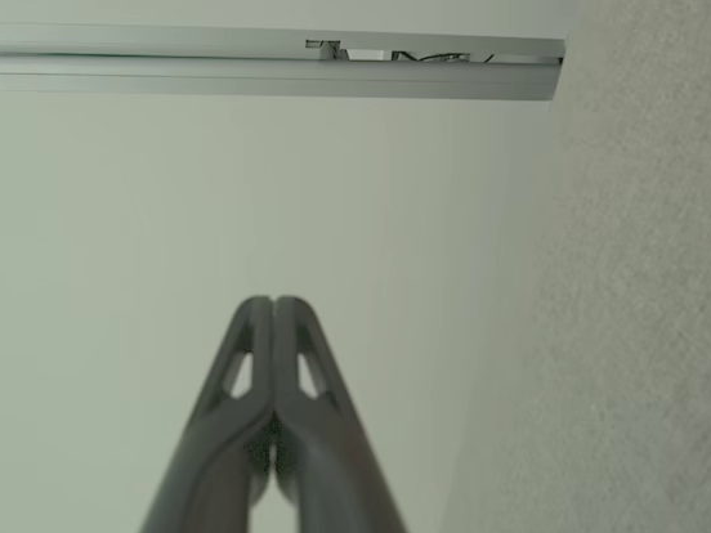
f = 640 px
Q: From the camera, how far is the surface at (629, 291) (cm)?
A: 27.7 cm
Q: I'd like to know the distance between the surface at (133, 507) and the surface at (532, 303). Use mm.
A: 925 mm
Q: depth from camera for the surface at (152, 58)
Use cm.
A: 64.6 cm
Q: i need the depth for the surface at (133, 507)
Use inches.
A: 41.8 in
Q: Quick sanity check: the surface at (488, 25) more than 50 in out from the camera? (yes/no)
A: no
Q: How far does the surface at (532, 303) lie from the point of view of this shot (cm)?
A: 39.0 cm
